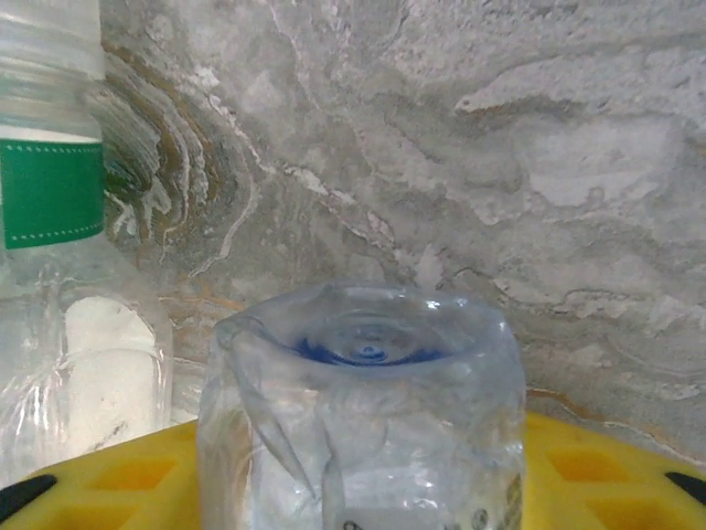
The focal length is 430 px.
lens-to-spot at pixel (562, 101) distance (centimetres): 8
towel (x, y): not found
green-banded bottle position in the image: (50, 192)
